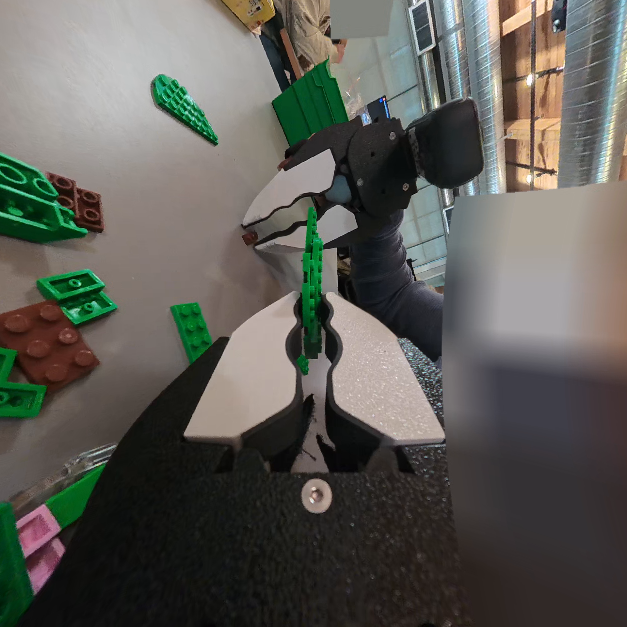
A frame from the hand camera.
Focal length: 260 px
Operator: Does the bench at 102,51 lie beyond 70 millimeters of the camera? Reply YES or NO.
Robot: YES.
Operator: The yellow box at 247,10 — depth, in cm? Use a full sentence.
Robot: The estimated depth of the yellow box at 247,10 from the camera is 47.3 centimeters.
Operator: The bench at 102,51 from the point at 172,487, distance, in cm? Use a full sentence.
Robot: The Euclidean distance from the bench at 102,51 to the point at 172,487 measures 20.9 centimeters.
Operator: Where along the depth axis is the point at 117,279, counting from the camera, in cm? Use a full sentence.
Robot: The camera sees the point at 117,279 at a depth of 10.5 centimeters.
